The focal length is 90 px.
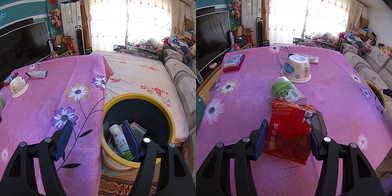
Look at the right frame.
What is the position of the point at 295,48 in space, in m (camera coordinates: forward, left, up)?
(0.397, -0.013, 0.236)

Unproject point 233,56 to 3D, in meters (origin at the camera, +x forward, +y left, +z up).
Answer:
(0.283, 0.233, 0.167)

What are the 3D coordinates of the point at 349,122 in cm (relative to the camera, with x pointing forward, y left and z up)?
(18.9, -13.5, -5.7)

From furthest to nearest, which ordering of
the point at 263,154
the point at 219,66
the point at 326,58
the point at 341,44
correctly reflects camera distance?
the point at 341,44, the point at 219,66, the point at 326,58, the point at 263,154

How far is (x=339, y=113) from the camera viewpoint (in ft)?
0.66

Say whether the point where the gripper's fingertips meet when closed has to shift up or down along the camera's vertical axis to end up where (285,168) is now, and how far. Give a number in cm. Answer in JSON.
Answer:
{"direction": "down", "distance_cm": 7.6}

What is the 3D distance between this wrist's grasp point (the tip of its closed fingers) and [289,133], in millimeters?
28

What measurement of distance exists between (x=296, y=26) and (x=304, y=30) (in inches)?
9.80

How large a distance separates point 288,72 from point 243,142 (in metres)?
0.21

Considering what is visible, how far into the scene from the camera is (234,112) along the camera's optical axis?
168 millimetres

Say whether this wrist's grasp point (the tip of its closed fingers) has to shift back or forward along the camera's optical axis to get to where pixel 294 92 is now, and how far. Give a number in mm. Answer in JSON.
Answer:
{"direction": "forward", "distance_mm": 30}

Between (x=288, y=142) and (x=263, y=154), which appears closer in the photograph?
(x=288, y=142)

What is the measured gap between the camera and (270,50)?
1.180 ft

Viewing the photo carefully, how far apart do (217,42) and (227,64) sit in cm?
152.4

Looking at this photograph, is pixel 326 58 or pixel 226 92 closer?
pixel 226 92

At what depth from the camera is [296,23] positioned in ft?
6.64

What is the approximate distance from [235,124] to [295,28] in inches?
112.62

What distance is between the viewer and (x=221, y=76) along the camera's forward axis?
0.24 meters

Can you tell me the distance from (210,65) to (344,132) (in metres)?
1.55

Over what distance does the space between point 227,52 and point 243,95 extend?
1651mm

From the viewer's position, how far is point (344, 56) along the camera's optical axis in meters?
1.78

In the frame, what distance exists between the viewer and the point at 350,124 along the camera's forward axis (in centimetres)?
18.4

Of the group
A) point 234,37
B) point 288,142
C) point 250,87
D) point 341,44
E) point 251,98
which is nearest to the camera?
point 288,142

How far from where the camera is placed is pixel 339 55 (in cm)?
44.9

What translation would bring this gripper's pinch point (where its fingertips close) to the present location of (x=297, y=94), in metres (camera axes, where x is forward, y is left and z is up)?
(0.029, -0.019, 0.043)

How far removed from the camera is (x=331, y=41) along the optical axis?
85.75 inches

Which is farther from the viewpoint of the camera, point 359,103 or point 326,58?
point 326,58
